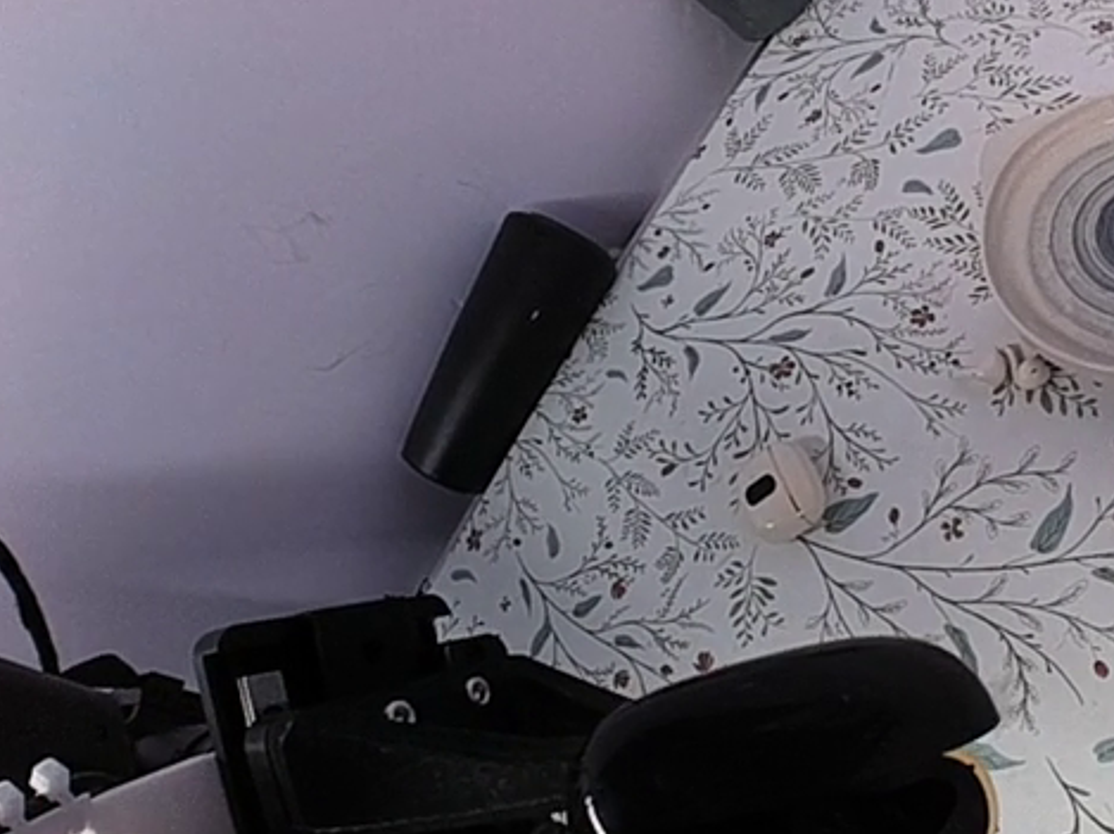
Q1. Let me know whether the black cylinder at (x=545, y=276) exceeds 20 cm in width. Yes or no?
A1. No

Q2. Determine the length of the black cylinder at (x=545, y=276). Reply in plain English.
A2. Maybe 21.2 cm.

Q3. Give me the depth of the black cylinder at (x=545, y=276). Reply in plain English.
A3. Approximately 57.6 cm.

